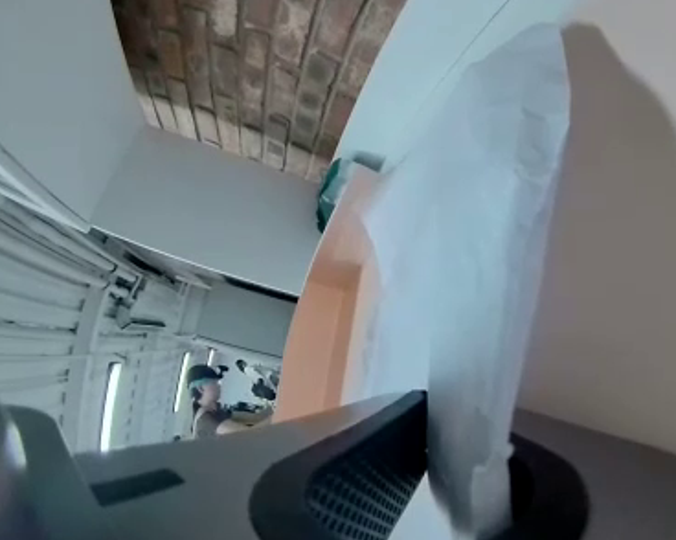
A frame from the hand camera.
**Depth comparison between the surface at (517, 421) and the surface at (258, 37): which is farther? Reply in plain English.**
When the surface at (517, 421) and the surface at (258, 37) are compared by camera distance, the farther is the surface at (258, 37).

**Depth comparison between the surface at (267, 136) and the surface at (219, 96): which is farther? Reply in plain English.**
When the surface at (267, 136) and the surface at (219, 96) are compared by camera distance, the farther is the surface at (267, 136).

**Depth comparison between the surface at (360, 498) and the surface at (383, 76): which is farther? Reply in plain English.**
When the surface at (360, 498) and the surface at (383, 76) are compared by camera distance, the farther is the surface at (383, 76).

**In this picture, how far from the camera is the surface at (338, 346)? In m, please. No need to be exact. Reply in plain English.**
Relative to the camera, the surface at (338, 346) sits at a depth of 0.32 metres.

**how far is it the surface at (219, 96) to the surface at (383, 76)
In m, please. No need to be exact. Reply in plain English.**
Taking depth into account, the surface at (219, 96) and the surface at (383, 76) are 0.39 metres apart.

